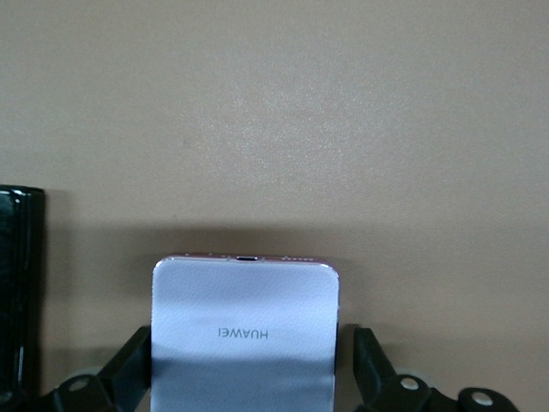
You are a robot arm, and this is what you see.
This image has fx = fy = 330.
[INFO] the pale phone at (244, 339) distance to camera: 13 cm
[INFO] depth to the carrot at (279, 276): Carrot not visible
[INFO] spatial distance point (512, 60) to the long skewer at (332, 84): No long skewer in view
